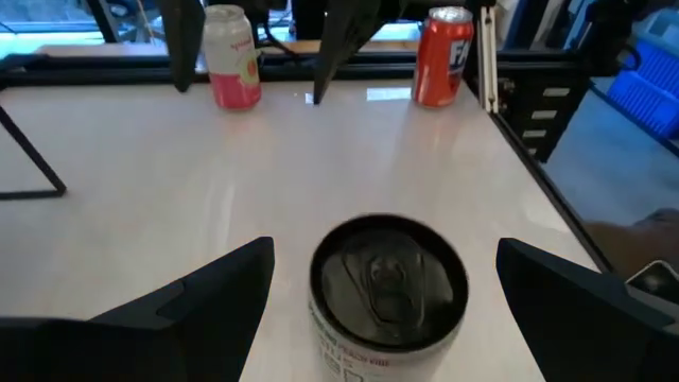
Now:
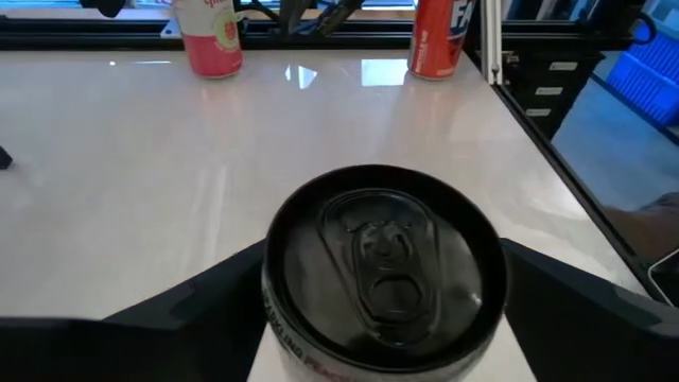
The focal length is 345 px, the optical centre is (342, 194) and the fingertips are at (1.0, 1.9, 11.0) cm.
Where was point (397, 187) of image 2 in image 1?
[398, 229]
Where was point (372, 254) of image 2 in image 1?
[379, 277]
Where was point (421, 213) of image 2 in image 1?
[413, 249]
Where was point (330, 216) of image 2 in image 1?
[350, 251]
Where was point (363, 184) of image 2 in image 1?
[374, 227]
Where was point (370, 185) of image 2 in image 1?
[379, 227]
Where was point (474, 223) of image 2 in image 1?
[450, 257]
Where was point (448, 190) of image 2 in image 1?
[433, 234]
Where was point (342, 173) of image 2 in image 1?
[359, 221]
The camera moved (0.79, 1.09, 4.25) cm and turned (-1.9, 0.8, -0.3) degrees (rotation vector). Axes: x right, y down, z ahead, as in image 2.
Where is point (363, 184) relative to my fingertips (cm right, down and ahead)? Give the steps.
Same point in image 1: (374, 227)
Lens distortion: small
With the camera's turn undone = (374, 227) rotated by (1.9, -0.8, 0.3) degrees = (369, 216)
Shift in y = 216 - 184 = 32 px
Pixels from centre = 216 - 194 = 22 px
Depth = (focal length * move down - pixels from centre * move ahead) / shift = (345 * 1.09 - 22 * 4.25) / 32 = (376.05 - 93.5) / 32 = 282.55 / 32 = 8.8 cm
Right of the camera = (x - centre x) * depth / focal length = (363 - 342) * 8.8 / 345 = 0.5 cm
Down from the camera = (y - centre y) * depth / focal length = (184 - 194) * 8.8 / 345 = -0.3 cm
Offset = (right, down, depth) - fingertips = (0.5, -0.3, 8.8) - (1.0, 1.9, 11.0) = (-0.5, -2.2, -2.2) cm
Between the fingers? no
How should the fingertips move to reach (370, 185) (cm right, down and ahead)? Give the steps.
Same point in image 1: (379, 227)
Lens distortion: small
With the camera's turn undone = (379, 227) rotated by (1.9, -0.8, 0.3) degrees = (374, 216)
Shift in y = 216 - 185 = 31 px
Pixels from centre = 216 - 194 = 22 px
Depth = (focal length * move down - pixels from centre * move ahead) / shift = (345 * 1.09 - 22 * 4.25) / 31 = (376.05 - 93.5) / 31 = 282.55 / 31 = 9.1 cm
Right of the camera = (x - centre x) * depth / focal length = (370 - 342) * 9.1 / 345 = 0.7 cm
Down from the camera = (y - centre y) * depth / focal length = (185 - 194) * 9.1 / 345 = -0.2 cm
Offset = (right, down, depth) - fingertips = (0.7, -0.2, 9.1) - (1.0, 1.9, 11.0) = (-0.3, -2.1, -1.9) cm
Between the fingers? no
